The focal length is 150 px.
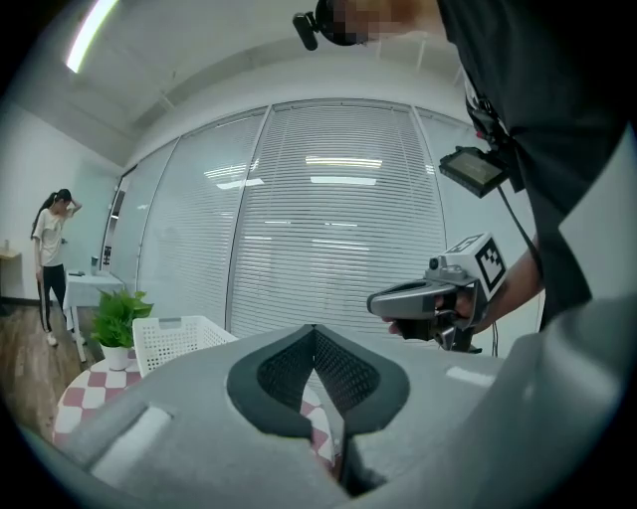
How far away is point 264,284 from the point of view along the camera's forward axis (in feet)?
2.346

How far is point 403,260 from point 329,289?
0.376 meters

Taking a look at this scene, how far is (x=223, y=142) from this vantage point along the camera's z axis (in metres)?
0.940

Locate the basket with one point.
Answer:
(180, 339)

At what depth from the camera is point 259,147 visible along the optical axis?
2.841ft

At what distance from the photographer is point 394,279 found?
64.9cm

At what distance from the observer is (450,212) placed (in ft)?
2.179

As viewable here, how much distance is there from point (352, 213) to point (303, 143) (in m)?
0.569

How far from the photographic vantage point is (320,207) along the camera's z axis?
29.34 inches

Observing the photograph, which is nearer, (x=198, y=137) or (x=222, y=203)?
(x=222, y=203)

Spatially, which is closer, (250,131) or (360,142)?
(360,142)

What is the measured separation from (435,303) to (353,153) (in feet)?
2.975

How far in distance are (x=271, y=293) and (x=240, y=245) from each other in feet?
1.020

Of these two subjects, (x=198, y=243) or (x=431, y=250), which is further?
(x=198, y=243)

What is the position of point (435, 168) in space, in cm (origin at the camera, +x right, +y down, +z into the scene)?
(72.7, -51.1, 70.8)

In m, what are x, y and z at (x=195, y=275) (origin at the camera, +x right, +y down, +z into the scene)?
(-0.727, 0.144, 0.766)

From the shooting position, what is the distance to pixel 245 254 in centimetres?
75.0

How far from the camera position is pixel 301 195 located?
2.523 feet
